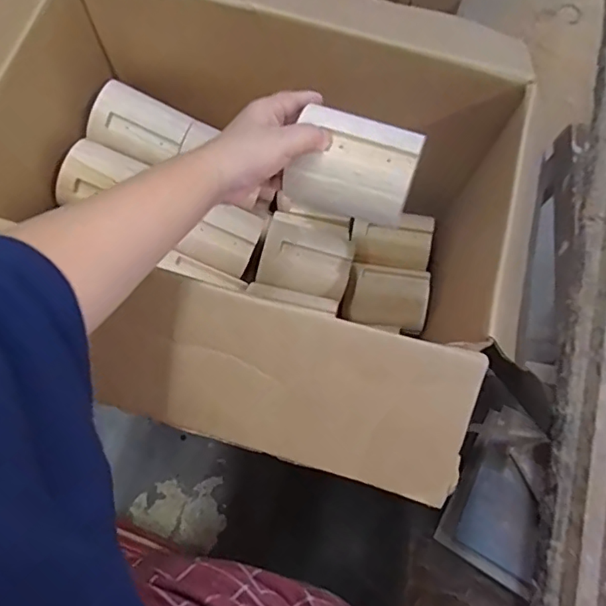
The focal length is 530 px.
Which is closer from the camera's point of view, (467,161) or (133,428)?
(467,161)

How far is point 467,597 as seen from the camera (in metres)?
0.861

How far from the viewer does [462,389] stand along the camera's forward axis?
0.400 metres

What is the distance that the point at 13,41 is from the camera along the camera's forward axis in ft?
1.502

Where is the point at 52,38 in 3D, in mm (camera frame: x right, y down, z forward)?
(-249, -263, 522)

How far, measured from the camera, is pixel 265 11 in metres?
0.487

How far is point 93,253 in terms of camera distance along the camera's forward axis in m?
0.318

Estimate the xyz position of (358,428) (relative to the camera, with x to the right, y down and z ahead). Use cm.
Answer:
(4.4, 10.0, 41.7)

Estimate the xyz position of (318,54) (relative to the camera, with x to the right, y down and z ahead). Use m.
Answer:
(0.016, -0.254, 0.538)

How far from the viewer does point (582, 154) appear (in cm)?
50.5

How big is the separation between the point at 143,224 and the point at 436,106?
1.137 ft

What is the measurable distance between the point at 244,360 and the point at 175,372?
59 millimetres

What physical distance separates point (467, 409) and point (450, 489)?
2.57 inches

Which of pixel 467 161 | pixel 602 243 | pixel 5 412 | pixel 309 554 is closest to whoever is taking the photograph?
pixel 5 412

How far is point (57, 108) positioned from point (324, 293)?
368 mm

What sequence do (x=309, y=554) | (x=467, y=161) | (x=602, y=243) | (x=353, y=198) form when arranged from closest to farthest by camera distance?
(x=353, y=198) → (x=602, y=243) → (x=467, y=161) → (x=309, y=554)

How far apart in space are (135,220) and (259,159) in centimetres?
10.0

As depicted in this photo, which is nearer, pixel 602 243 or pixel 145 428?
pixel 602 243

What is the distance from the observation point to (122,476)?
970 mm

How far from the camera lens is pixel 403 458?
415mm

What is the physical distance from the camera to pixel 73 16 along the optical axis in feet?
1.717

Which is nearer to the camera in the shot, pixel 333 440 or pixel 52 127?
pixel 333 440

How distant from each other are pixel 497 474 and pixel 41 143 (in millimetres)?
893
